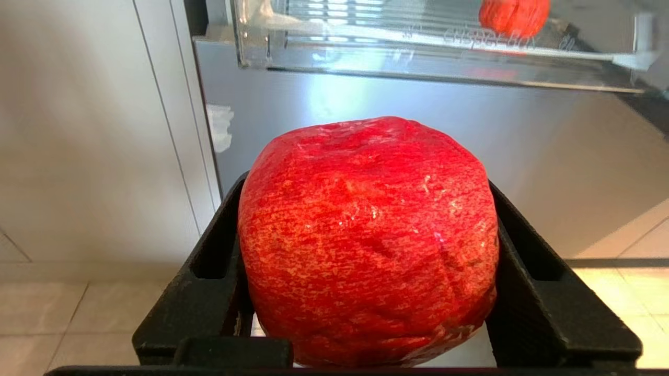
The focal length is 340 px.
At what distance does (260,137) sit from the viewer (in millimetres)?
565

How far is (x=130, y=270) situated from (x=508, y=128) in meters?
1.025

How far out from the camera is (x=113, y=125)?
24.34 inches

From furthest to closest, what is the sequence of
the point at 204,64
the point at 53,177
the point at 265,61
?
the point at 53,177, the point at 204,64, the point at 265,61

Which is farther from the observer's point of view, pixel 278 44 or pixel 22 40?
pixel 22 40

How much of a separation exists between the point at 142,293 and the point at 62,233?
27.6 centimetres

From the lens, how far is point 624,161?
0.726 meters

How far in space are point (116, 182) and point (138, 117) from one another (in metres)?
0.193

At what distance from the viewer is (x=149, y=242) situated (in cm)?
87.6

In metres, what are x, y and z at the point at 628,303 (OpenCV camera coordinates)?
(1.023, 0.402, 1.160)

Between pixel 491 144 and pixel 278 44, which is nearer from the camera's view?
pixel 278 44

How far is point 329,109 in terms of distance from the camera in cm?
53.9

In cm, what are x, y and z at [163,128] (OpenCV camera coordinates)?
(-32.6, -11.5, 63.5)

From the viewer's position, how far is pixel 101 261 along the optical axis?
3.009ft

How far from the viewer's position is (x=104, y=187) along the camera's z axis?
28.55 inches

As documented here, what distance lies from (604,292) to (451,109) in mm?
1094

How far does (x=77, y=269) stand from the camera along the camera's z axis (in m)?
0.935

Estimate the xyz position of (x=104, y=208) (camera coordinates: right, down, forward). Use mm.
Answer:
(-535, 45, 772)

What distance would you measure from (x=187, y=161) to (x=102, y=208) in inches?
10.41

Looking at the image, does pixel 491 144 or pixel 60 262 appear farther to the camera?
pixel 60 262

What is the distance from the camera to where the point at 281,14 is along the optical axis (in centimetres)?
31.7

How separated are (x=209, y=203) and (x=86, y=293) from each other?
0.526 m

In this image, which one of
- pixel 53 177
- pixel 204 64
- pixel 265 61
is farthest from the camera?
pixel 53 177
